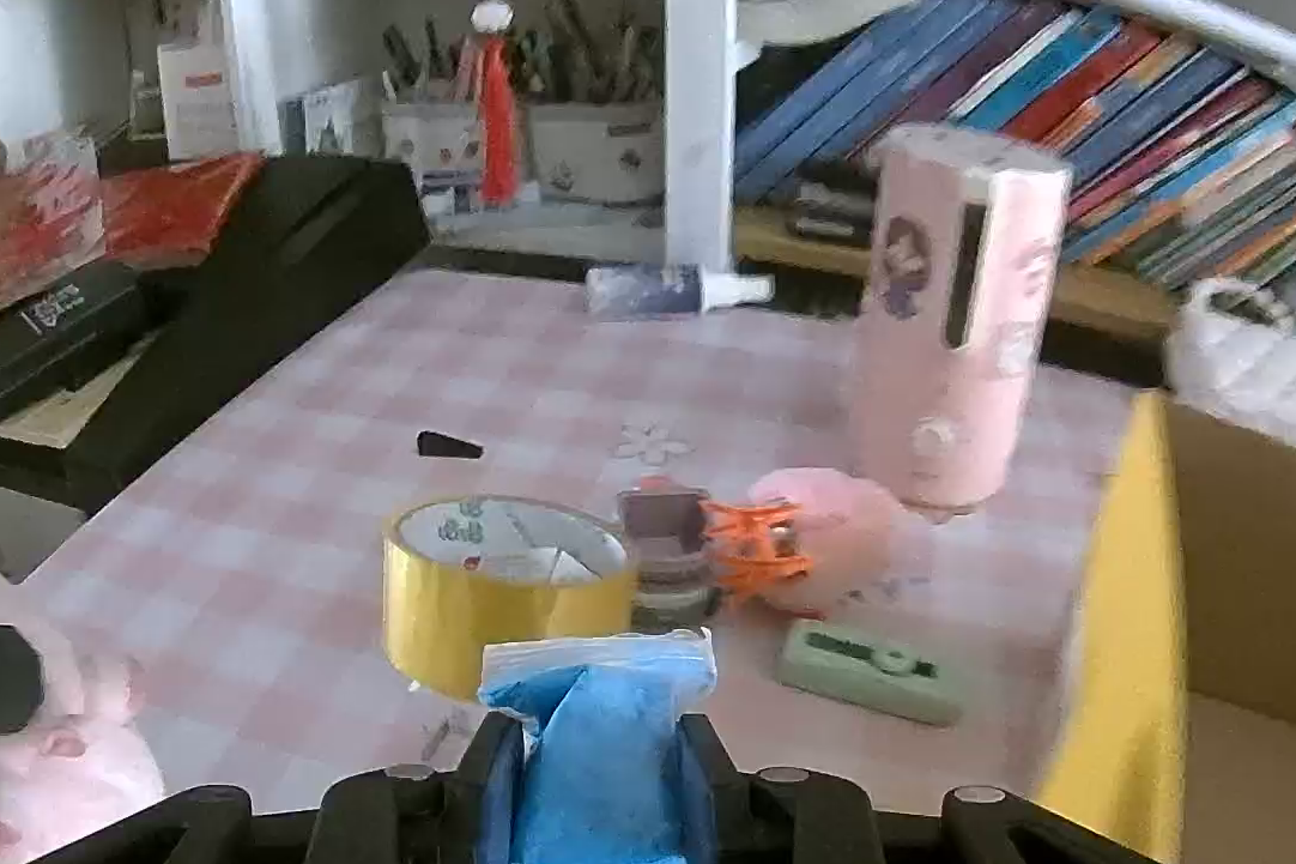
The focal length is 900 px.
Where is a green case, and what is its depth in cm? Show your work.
Position in the image: (867, 675)
Opposite edges: (860, 707), (880, 638)
Size in the image = √((880 − 860)² + (707 − 638)²) = 72 px
Actual size ≈ 2.6 cm
Distance = focal length × actual size / size in the image = 900 × 2.6 / 72 = 32.5 cm
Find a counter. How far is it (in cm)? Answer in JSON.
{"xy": [286, 495], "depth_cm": 41.6}
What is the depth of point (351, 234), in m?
0.589
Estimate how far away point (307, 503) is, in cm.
41.1
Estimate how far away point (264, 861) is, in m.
0.082
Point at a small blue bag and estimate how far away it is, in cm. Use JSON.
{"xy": [592, 783], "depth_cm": 12.1}
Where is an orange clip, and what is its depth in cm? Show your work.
Position in the image: (748, 555)
Opposite edges: (749, 503), (768, 592)
Size in the image = √((768 − 749)² + (592 − 503)²) = 91 px
Actual size ≈ 3.2 cm
Distance = focal length × actual size / size in the image = 900 × 3.2 / 91 = 31.6 cm
